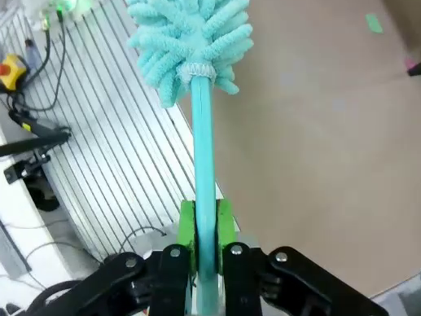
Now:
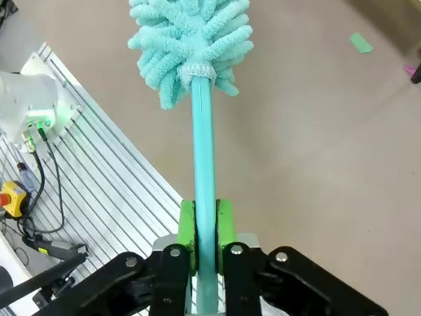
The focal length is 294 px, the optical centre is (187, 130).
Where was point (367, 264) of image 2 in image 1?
[319, 216]
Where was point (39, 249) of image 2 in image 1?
[23, 125]
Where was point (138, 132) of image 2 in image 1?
hidden
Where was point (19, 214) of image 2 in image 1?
[14, 88]
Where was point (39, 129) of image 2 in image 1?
[58, 11]
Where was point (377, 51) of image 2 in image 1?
[385, 34]
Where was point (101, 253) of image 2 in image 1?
[82, 140]
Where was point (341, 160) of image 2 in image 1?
[324, 114]
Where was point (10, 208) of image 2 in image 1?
[7, 80]
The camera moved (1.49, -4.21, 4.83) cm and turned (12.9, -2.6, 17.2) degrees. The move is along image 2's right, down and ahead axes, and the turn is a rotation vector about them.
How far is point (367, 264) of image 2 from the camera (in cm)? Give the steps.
In image 1: (319, 216)
Lens distortion: too large to triangulate
Depth ≈ 38.2 cm
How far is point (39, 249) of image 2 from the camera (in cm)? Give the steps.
In image 1: (23, 125)
Lens distortion: too large to triangulate
Depth ≈ 70.6 cm
